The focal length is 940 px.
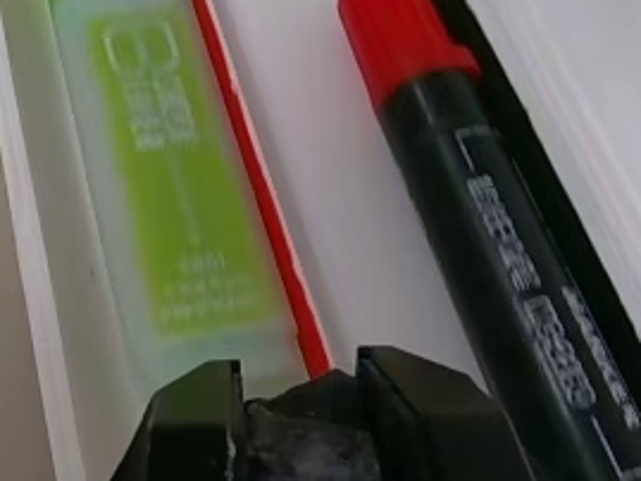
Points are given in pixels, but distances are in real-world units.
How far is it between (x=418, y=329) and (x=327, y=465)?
9.3 cm

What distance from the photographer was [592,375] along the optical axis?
141mm

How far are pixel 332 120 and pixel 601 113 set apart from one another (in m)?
0.053

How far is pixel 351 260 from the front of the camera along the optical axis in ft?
0.574

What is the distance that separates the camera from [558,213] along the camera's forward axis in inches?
6.22

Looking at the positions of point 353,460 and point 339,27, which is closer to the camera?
point 353,460

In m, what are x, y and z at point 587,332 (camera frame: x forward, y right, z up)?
(0.144, 0.039, -0.014)

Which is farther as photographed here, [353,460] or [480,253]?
[480,253]

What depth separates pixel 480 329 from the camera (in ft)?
0.494

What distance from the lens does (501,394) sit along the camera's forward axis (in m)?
0.146

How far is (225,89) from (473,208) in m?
0.050

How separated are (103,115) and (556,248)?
0.079m

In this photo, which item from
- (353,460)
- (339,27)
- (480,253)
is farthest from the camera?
(339,27)

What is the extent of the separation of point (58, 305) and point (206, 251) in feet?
0.094

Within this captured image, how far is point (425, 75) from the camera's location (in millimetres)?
170

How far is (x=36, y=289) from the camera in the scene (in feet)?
0.525

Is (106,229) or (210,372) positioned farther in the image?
(106,229)

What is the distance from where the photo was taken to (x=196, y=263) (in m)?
0.150

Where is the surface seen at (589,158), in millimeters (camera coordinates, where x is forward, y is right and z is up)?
(161, 44, 13)

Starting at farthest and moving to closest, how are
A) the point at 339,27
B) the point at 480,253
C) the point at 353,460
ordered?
1. the point at 339,27
2. the point at 480,253
3. the point at 353,460

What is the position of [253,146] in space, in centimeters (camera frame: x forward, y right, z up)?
(16.3, -1.2, 1.6)

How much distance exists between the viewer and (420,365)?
0.279 feet

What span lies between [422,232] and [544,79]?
0.035 metres
